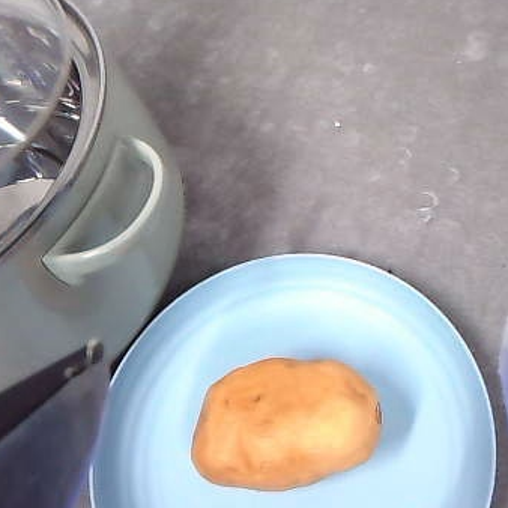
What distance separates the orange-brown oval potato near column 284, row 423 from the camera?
Roughly 30.0 centimetres
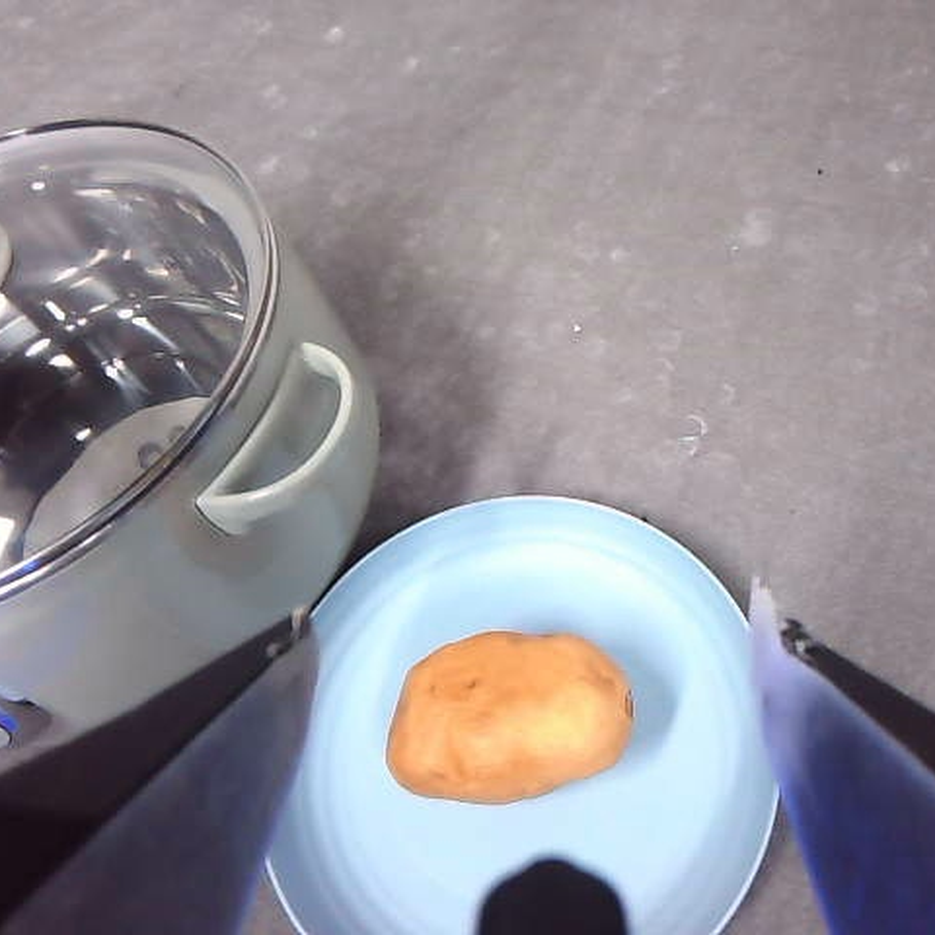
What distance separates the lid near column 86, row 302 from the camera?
Roughly 43.0 centimetres
